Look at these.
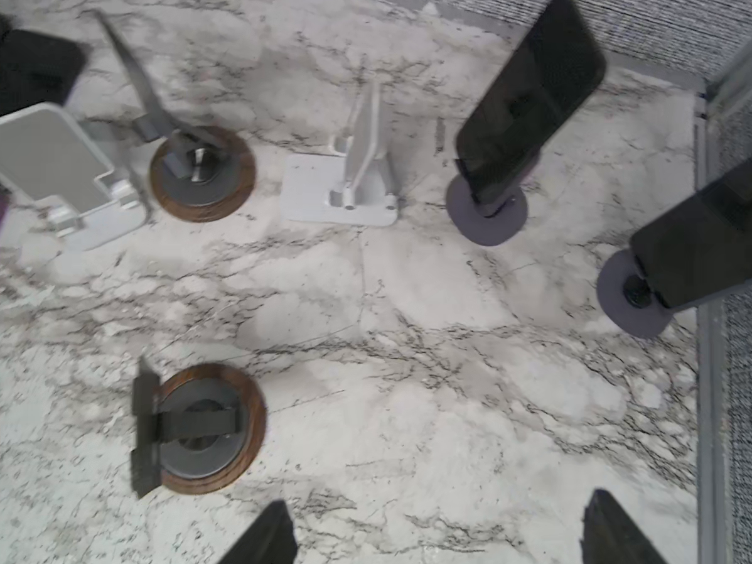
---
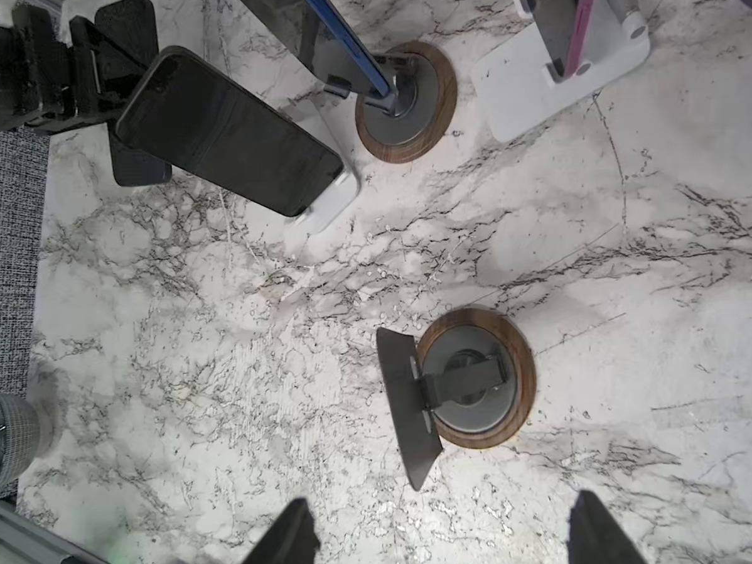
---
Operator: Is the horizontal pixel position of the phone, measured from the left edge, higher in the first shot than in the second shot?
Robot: yes
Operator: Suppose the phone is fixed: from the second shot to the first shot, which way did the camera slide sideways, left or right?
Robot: left
